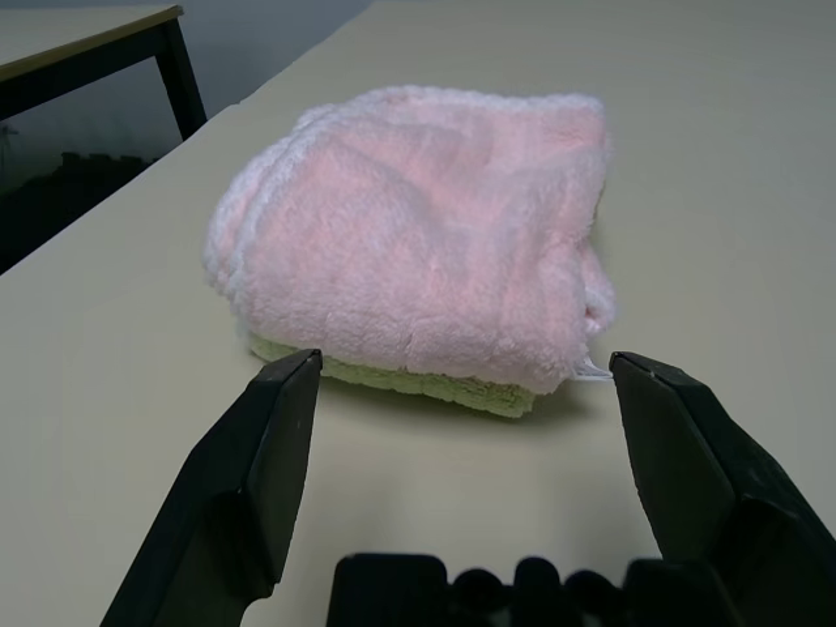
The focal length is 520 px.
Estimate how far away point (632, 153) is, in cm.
38.5
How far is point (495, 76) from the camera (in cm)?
54.9
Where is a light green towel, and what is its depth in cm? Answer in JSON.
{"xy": [510, 401], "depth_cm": 18.8}
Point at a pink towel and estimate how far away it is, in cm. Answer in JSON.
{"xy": [408, 234], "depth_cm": 16.2}
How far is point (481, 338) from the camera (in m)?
0.150
